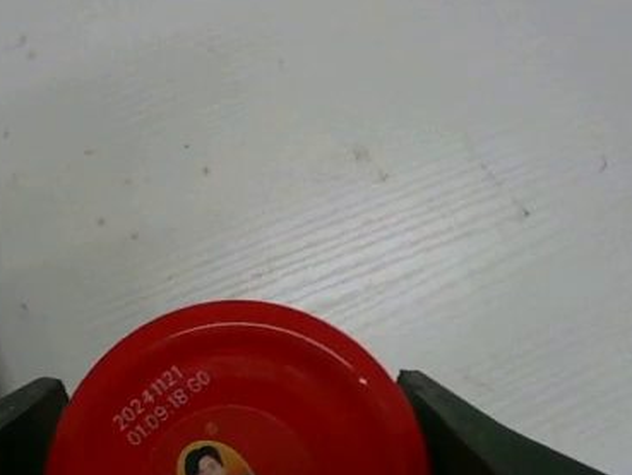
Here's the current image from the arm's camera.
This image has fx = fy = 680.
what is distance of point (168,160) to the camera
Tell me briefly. Roughly 26.6 cm from the viewpoint.
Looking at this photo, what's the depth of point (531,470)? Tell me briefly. Around 8.9 cm.
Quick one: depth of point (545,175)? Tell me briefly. 27.4 cm from the camera.
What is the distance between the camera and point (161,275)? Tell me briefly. Approximately 25.3 cm.
